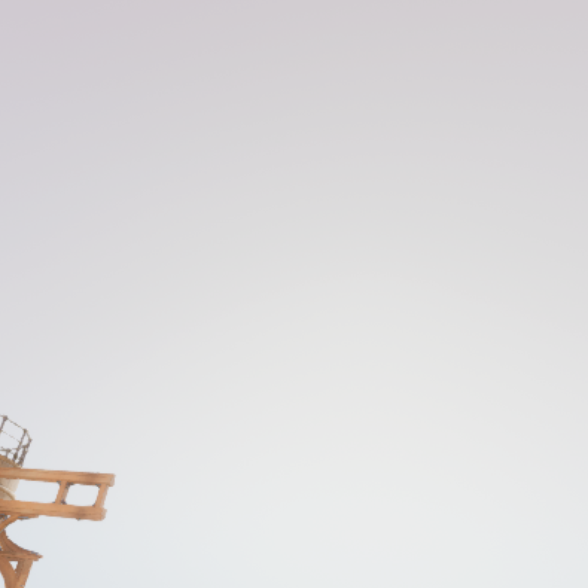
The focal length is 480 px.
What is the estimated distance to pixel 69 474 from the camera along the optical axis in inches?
466

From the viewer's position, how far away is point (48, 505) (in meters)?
11.4

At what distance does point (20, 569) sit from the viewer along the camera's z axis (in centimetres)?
1406

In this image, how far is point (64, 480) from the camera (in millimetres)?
11705

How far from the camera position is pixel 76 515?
11305 mm
